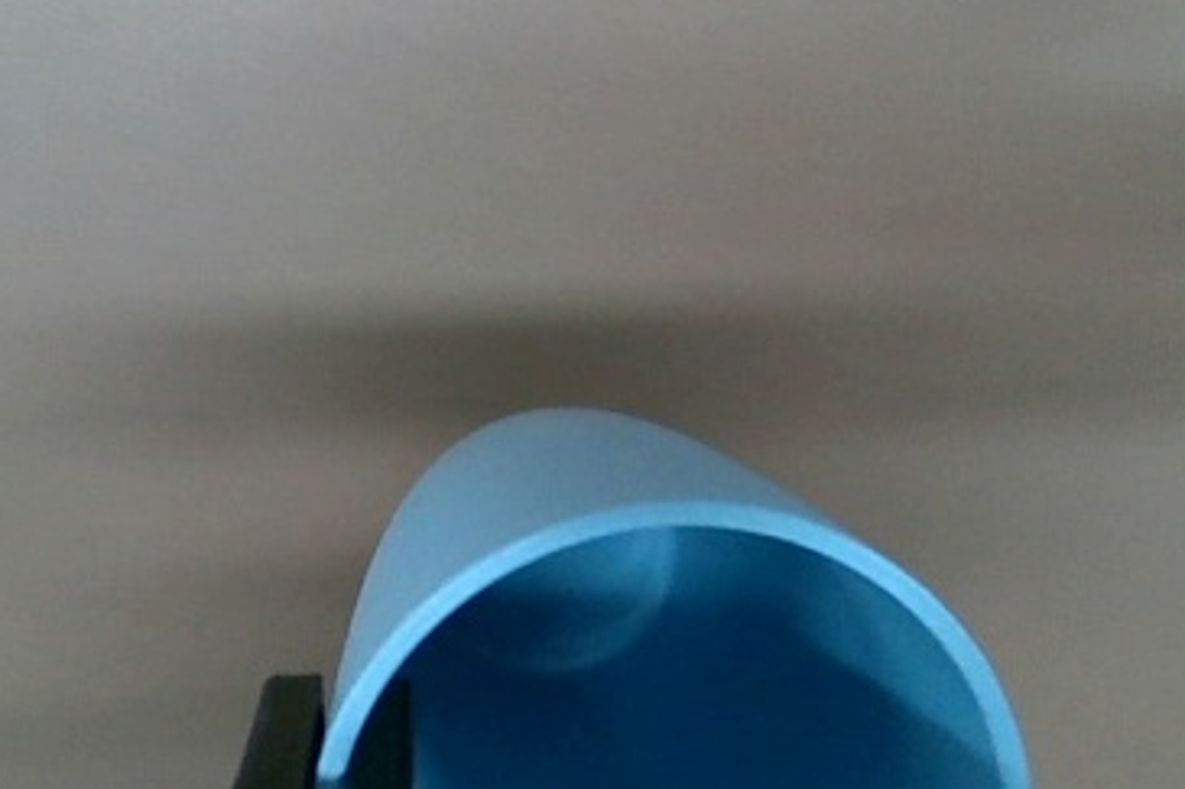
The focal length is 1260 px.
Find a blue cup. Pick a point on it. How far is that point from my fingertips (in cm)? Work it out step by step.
Where the fingertips would meet: pixel (333, 753), depth ≈ 16.4 cm
Blue cup: pixel (650, 654), depth ≈ 24.1 cm
Ahead = object depth - fingertip depth = 24.1 - 16.4 = 7.7 cm
Right of the fingertips ≈ 5.6 cm
Down from the fingertips ≈ 1.0 cm
Straight-line distance = √(ahead² + right² + down²) = √(7.7² + 5.6² + 1.0²) = 9.6 cm
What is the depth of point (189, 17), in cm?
31.0
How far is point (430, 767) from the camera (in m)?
0.215
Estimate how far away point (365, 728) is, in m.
0.144
